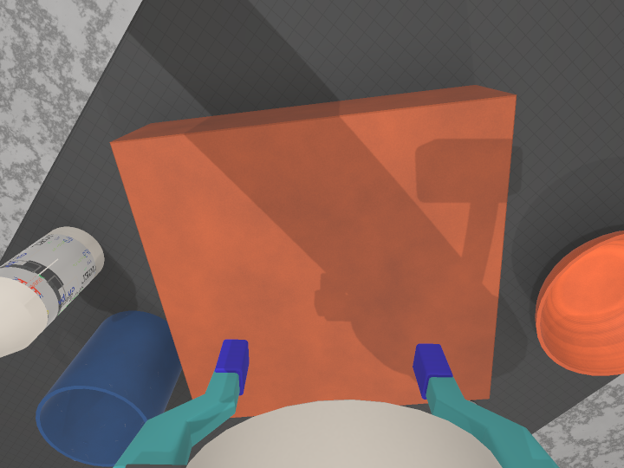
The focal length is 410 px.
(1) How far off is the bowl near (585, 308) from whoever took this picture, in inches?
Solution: roughly 14.0 in
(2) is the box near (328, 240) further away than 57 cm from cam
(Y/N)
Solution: N
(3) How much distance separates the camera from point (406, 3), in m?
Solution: roughly 0.264 m
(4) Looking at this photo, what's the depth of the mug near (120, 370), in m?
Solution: roughly 0.306 m
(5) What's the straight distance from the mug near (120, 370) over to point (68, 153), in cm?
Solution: roughly 16.8 cm
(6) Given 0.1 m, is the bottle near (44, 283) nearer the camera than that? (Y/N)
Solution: N
